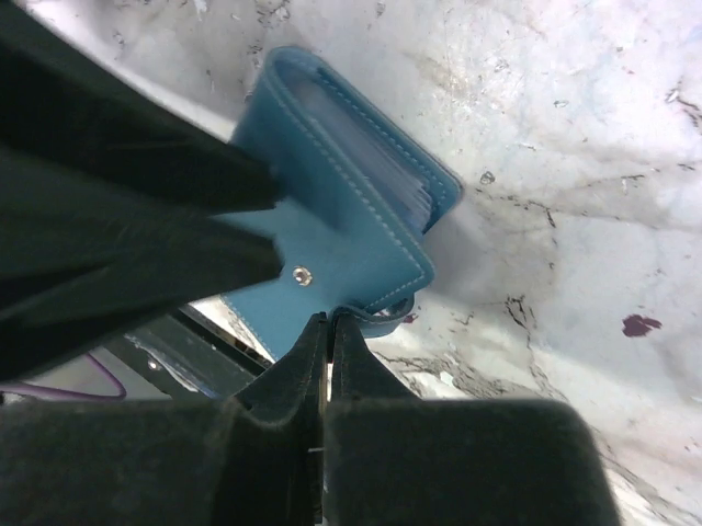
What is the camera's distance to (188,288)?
0.110m

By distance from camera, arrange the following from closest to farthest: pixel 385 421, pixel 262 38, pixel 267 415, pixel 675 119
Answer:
pixel 385 421 → pixel 267 415 → pixel 675 119 → pixel 262 38

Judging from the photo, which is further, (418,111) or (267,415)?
(418,111)

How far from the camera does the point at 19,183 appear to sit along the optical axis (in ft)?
0.252

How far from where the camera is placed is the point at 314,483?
2.46 inches

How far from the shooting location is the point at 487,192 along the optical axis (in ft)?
0.411

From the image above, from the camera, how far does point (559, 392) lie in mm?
151

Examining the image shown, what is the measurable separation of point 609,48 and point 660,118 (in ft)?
0.064

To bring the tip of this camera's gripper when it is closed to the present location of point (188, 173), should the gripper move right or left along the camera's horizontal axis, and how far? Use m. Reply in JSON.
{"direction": "left", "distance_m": 0.044}

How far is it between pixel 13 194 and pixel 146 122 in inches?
1.77

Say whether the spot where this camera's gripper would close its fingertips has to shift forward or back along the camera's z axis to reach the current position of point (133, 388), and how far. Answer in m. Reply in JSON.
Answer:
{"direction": "forward", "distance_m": 0.277}

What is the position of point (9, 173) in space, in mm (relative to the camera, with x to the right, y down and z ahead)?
(-62, -17, 77)

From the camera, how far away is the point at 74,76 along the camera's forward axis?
100 mm

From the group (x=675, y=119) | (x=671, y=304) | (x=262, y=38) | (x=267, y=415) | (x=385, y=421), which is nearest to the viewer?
(x=385, y=421)

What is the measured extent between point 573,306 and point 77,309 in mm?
137

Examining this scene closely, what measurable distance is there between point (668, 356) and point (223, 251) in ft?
0.418

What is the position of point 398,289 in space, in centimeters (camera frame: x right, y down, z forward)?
(1.3, 0.7, 13.2)

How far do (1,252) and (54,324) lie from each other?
0.029 metres

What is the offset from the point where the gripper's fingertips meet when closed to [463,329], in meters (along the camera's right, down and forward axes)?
(0.046, 0.004, 0.010)

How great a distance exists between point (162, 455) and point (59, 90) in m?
0.105

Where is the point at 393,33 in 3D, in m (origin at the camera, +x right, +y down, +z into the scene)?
(0.010, -0.063, 0.115)

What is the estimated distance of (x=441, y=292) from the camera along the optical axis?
15.5 cm

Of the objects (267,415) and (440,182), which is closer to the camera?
(267,415)

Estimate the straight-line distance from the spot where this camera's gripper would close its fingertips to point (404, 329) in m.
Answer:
0.038

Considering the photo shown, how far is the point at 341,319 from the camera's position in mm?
134

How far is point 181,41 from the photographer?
15.6 cm

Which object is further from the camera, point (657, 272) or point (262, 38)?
point (262, 38)
